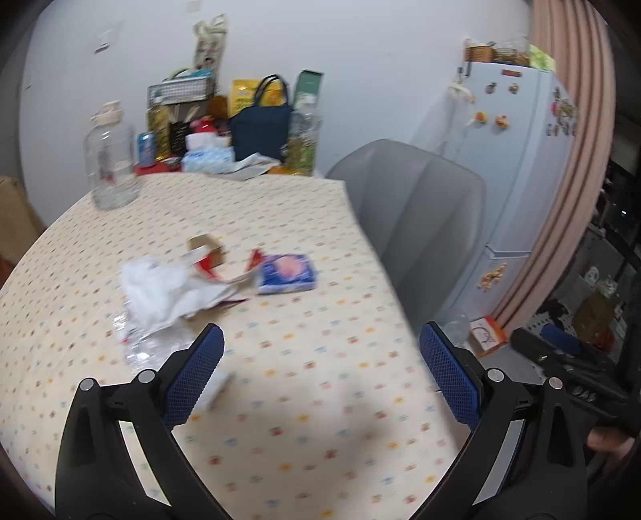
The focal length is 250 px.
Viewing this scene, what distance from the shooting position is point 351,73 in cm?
84.8

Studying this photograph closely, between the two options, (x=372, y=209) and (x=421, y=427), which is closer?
(x=421, y=427)

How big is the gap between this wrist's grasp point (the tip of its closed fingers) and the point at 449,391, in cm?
7.7

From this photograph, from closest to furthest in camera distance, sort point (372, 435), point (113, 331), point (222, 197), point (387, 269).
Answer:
point (372, 435) < point (113, 331) < point (222, 197) < point (387, 269)

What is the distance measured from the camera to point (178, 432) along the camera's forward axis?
132 millimetres

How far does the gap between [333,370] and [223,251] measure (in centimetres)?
19.7

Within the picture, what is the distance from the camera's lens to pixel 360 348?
238 mm

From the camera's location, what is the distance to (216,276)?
0.280 m

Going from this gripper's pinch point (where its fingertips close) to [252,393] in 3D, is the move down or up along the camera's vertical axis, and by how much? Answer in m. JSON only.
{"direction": "down", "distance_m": 0.081}

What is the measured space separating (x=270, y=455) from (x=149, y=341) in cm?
13.5

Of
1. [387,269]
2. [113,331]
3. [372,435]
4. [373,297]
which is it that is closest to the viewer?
[372,435]

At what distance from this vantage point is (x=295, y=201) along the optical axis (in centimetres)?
51.1

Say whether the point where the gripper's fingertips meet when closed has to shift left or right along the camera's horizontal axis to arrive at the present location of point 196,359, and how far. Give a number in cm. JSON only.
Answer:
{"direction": "left", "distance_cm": 4.7}

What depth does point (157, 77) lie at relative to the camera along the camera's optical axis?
2.151 ft

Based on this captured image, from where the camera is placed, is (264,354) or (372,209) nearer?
(264,354)

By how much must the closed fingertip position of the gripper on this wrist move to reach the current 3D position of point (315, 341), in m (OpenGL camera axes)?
(-0.004, -0.051, -0.107)

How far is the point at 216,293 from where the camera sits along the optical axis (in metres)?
0.221

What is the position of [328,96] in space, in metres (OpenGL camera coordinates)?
(0.037, 0.688, -0.899)

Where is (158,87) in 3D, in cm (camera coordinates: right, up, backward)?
(-60.4, 63.4, -60.8)

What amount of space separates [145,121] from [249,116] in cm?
59.9

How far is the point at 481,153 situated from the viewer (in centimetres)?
86.4

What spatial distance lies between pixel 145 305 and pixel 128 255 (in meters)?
0.198

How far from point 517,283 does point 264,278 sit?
4.748ft

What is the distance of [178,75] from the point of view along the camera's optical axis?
2.138ft

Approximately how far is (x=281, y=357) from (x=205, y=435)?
103 millimetres

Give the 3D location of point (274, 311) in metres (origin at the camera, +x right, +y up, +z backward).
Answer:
(-0.050, -0.060, -0.262)

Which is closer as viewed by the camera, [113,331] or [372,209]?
[113,331]
